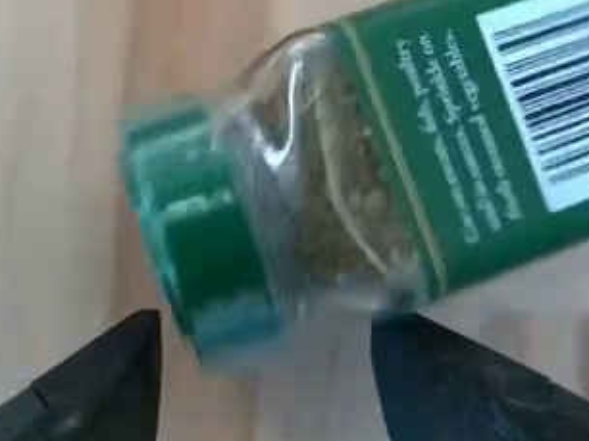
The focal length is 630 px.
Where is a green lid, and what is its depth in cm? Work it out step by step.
Pixel: (178, 168)
Opposite edges: (160, 116), (233, 345)
Apparent size = √((233 - 160)² + (345 - 116)²) = 240 px
Physical size ≈ 3.3 cm
Distance = focal length · physical size / apparent size = 630 · 3.3 / 240 = 8.7 cm
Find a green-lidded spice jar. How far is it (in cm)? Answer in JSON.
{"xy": [512, 110], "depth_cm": 8.1}
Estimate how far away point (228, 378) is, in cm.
12.1
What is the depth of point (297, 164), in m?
0.08
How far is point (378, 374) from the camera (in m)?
0.10
